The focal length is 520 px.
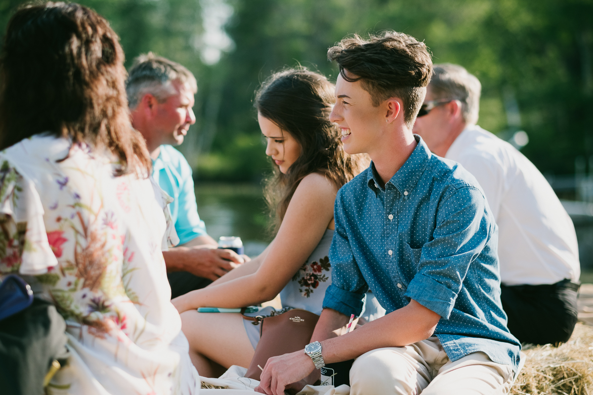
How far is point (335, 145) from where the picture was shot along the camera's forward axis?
8.13ft

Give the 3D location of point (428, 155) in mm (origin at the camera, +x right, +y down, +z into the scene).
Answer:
(491, -157, 1943)

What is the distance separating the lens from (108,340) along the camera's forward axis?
4.12ft

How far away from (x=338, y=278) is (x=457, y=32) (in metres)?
24.8

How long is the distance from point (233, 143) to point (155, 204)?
1186 inches

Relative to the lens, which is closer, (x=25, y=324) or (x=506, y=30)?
(x=25, y=324)

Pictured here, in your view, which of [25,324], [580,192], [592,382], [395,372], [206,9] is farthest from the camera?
[206,9]

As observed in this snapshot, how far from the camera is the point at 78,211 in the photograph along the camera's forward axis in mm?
1218

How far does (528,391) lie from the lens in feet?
7.47

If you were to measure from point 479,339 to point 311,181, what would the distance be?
3.07 ft

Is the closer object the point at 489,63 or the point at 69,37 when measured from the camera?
the point at 69,37

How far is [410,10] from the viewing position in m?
24.6

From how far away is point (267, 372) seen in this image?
177cm

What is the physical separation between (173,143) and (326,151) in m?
1.68

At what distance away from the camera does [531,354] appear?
2.64 metres

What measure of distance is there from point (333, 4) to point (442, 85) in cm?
2712

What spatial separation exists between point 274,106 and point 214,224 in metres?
13.8

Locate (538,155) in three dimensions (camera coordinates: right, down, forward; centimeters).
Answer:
(1052, -184, 2269)

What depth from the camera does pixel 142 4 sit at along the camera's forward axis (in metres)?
19.1

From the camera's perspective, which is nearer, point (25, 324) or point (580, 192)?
point (25, 324)

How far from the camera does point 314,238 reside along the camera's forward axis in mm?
2309

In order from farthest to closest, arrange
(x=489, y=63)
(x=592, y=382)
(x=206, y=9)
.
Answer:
(x=206, y=9)
(x=489, y=63)
(x=592, y=382)

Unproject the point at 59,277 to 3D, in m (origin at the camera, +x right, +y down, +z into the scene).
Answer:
(-0.55, 0.19, 1.21)
